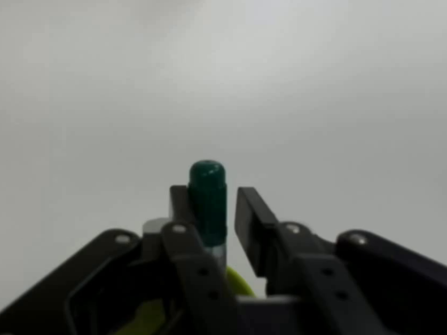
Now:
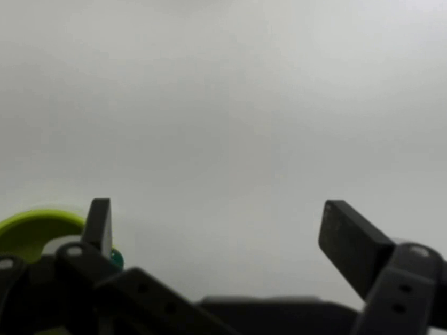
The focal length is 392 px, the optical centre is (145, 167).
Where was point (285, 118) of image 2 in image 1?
[282, 101]
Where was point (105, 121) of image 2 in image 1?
[130, 159]
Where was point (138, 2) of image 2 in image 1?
[116, 37]
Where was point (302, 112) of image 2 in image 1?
[292, 91]
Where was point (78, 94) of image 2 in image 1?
[96, 142]
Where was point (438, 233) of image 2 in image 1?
[434, 157]
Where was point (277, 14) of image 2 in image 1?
[238, 12]
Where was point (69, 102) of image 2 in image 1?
[89, 152]
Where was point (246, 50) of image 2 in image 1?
[226, 51]
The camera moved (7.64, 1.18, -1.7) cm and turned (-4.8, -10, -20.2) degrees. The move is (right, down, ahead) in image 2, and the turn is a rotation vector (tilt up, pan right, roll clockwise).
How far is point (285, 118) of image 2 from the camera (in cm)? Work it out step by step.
Same point in image 1: (282, 101)
Lens distortion: small
Without the rotation = (282, 101) rotated by (4.8, 10, 20.2) degrees = (388, 130)
Shift in x = 388 − 285 = 103 px
Pixels from centre = 388 − 145 = 243 px
Depth = (focal length × move right − pixels from centre × move ahead) ÷ shift = (392 × 7.64 − 243 × (-1.7)) ÷ 103 = (2994.88 − (-413.1)) ÷ 103 = 3407.98 ÷ 103 = 33.1 cm
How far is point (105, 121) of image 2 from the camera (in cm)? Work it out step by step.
Same point in image 1: (130, 159)
Lens distortion: small
Without the rotation = (130, 159) rotated by (4.8, 10, 20.2) degrees = (207, 134)
Shift in x = 207 − 105 = 102 px
Pixels from centre = 207 − 145 = 62 px
Depth = (focal length × move right − pixels from centre × move ahead) ÷ shift = (392 × 7.64 − 62 × (-1.7)) ÷ 102 = (2994.88 − (-105.4)) ÷ 102 = 3100.28 ÷ 102 = 30.4 cm
